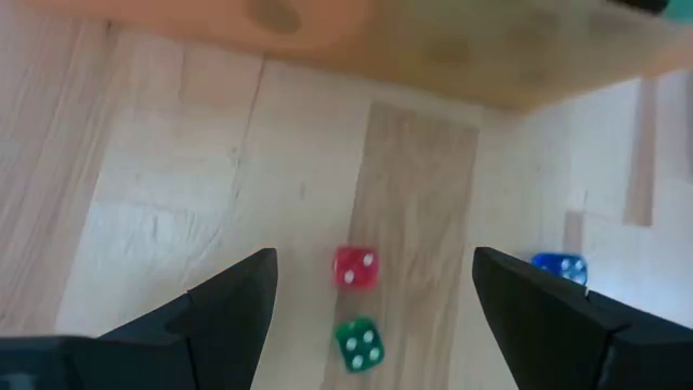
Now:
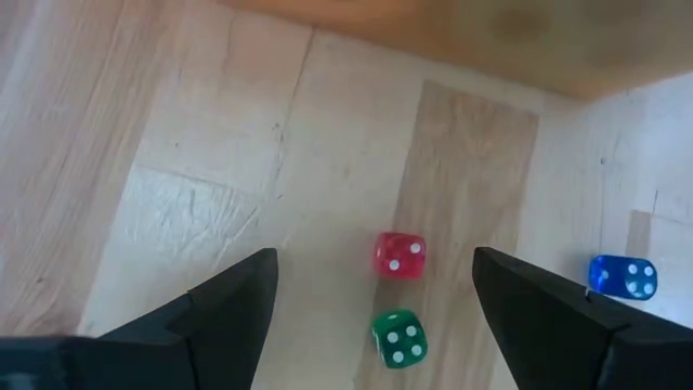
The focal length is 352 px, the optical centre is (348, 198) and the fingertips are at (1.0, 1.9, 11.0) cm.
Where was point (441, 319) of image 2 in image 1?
[398, 323]
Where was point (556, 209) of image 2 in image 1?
[498, 214]
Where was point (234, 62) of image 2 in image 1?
[188, 92]
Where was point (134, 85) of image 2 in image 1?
[91, 117]
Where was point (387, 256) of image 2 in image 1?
[343, 268]
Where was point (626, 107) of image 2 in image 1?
[556, 118]
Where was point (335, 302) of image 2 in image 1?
[298, 314]
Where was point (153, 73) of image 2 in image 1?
[109, 106]
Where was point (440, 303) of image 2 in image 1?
[396, 309]
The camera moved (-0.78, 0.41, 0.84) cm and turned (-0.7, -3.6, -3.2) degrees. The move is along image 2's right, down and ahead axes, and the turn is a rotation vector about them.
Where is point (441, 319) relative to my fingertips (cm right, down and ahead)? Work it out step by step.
In image 1: (398, 323)
Lens distortion: small
Corrected for the turn = (398, 323) rotated by (0.7, 3.6, 3.2) degrees = (413, 323)
Parallax in x = 413 - 441 = -28 px
Pixels from centre = 413 - 348 = 65 px
Depth = (focal length * move right - pixels from centre * move ahead) / parallax = (352 * (-0.78) - 65 * 0.84) / (-28) = (-274.56 - 54.6) / (-28) = -329.16 / (-28) = 11.8 cm
Right of the camera = (x - centre x) * depth / focal length = (441 - 348) * 11.8 / 352 = 3.1 cm
Down from the camera = (y - centre y) * depth / focal length = (319 - 198) * 11.8 / 352 = 4.1 cm
From the fingertips = (right, down, depth) - fingertips = (3.1, 4.1, 11.8) - (1.0, 1.9, 11.0) = (2.1, 2.2, 0.8) cm
Between the fingers? no
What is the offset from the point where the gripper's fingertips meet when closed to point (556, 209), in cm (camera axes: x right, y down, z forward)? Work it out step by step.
In image 1: (498, 214)
Lens distortion: small
Corrected for the turn = (498, 214) rotated by (0.7, 3.6, 3.2) degrees = (524, 219)
Parallax in x = 524 - 556 = -32 px
Pixels from centre = 524 - 348 = 176 px
Depth = (focal length * move right - pixels from centre * move ahead) / parallax = (352 * (-0.78) - 176 * 0.84) / (-32) = (-274.56 - 147.84) / (-32) = -422.4 / (-32) = 13.2 cm
Right of the camera = (x - centre x) * depth / focal length = (556 - 348) * 13.2 / 352 = 7.8 cm
Down from the camera = (y - centre y) * depth / focal length = (209 - 198) * 13.2 / 352 = 0.4 cm
From the fingertips = (right, down, depth) - fingertips = (7.8, 0.4, 13.2) - (1.0, 1.9, 11.0) = (6.8, -1.5, 2.2) cm
Between the fingers? no
